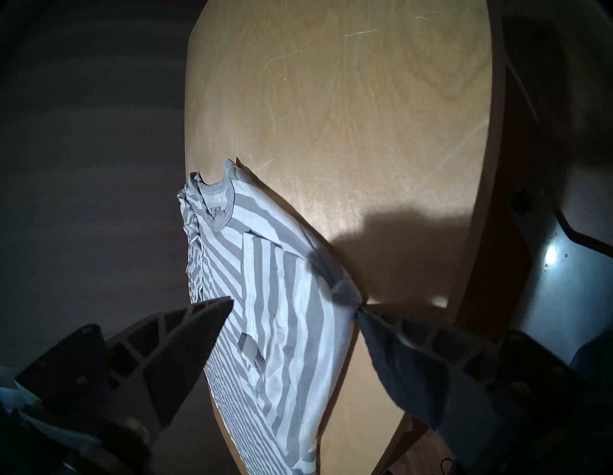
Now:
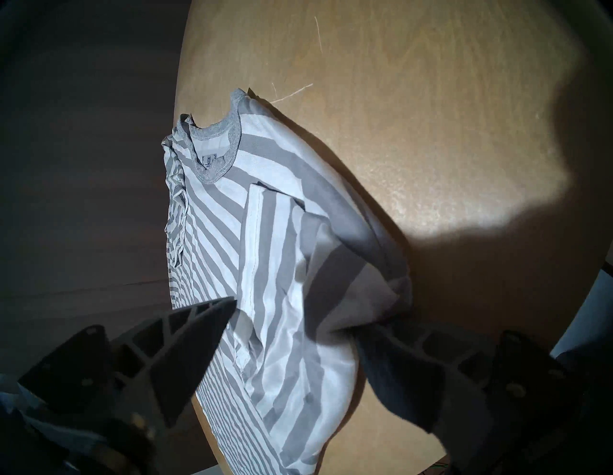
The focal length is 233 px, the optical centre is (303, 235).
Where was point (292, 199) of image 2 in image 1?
[272, 243]
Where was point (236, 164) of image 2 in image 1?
[234, 216]
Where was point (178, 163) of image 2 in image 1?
[193, 213]
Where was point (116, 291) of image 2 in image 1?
hidden
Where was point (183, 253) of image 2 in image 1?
[203, 290]
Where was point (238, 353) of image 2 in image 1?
[250, 373]
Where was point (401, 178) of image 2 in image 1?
[327, 226]
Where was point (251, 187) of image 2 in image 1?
[244, 234]
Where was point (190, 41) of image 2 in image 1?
[190, 106]
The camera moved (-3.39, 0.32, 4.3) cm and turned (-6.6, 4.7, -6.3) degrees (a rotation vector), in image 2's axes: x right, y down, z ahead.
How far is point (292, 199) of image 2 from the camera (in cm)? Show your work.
Match in image 1: (272, 243)
Lens distortion: small
Corrected for the turn = (272, 243) rotated by (6.6, -4.7, 6.3) degrees = (253, 211)
Parallax in x = 253 - 292 = -39 px
Pixels from centre = 253 - 303 = -50 px
Depth = (focal length · move right - pixels from centre · move ahead) / parallax = (233 · (-3.39) - (-50) · 4.3) / (-39) = (-789.87 - (-215)) / (-39) = -574.87 / (-39) = 14.7 cm
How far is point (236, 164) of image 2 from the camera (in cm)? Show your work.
Match in image 1: (234, 216)
Lens distortion: small
Corrected for the turn = (234, 216) rotated by (6.6, -4.7, 6.3) degrees = (215, 179)
Parallax in x = 215 - 236 = -21 px
Pixels from centre = 215 - 303 = -88 px
Depth = (focal length · move right - pixels from centre · move ahead) / parallax = (233 · (-3.39) - (-88) · 4.3) / (-21) = (-789.87 - (-378.4)) / (-21) = -411.47 / (-21) = 19.6 cm
